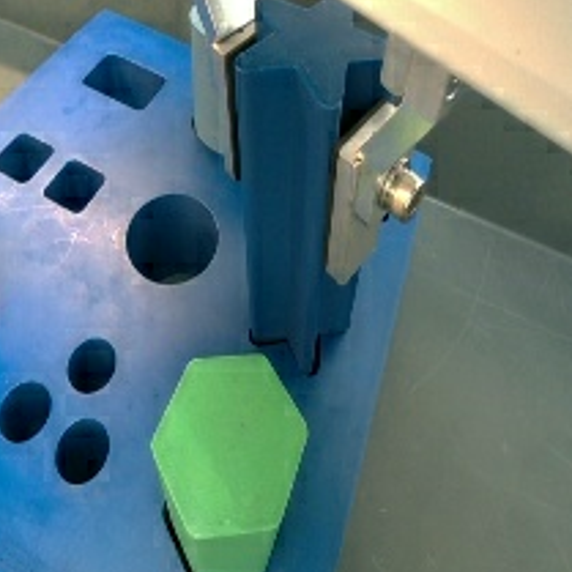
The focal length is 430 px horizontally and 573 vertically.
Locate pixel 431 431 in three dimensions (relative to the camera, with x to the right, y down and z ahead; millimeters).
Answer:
(77, 58, 229)

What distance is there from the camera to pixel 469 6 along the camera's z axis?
68mm

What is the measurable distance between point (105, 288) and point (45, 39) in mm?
252

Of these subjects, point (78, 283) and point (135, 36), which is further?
point (135, 36)

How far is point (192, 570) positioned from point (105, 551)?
34mm

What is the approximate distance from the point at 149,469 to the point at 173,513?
0.05 meters

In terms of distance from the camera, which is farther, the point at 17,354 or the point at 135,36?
the point at 135,36

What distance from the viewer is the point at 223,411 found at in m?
0.11

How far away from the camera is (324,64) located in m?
0.12

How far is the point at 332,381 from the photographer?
178 mm

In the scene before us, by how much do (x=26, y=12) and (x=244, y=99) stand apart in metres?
0.34

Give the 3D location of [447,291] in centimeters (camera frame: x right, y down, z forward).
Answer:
(10.3, 0.3, 27.3)

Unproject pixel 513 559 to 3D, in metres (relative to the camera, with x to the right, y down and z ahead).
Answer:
(0.108, 0.098, 0.203)

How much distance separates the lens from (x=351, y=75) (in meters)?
0.12

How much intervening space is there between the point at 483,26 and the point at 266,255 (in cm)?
9.3

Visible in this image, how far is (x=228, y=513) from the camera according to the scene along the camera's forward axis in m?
0.10

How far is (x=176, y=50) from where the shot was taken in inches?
10.66

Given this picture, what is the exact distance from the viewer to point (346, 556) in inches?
7.68

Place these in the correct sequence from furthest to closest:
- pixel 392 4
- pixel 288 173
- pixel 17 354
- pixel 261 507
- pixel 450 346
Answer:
1. pixel 450 346
2. pixel 17 354
3. pixel 288 173
4. pixel 261 507
5. pixel 392 4

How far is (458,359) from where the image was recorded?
0.25 metres

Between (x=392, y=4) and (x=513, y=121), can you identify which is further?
(x=513, y=121)

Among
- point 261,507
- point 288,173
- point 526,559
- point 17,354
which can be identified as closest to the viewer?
point 261,507
